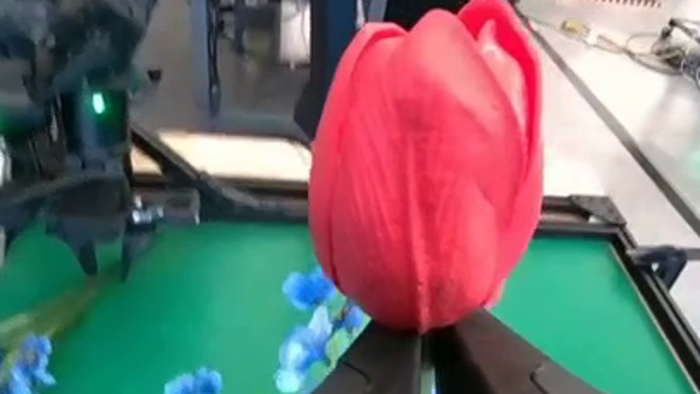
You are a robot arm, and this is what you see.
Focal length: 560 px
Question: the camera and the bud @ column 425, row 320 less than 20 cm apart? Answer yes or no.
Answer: yes

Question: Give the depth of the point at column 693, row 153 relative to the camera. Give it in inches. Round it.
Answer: Somewhere near 114 in.

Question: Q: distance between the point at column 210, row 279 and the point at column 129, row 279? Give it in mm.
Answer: About 86 mm apart.

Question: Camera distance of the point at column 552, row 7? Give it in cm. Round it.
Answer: Roughly 461 cm.

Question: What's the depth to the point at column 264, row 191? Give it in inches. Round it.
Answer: 29 in, roughly.

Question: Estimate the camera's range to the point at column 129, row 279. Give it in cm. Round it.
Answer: I'd say 61 cm.

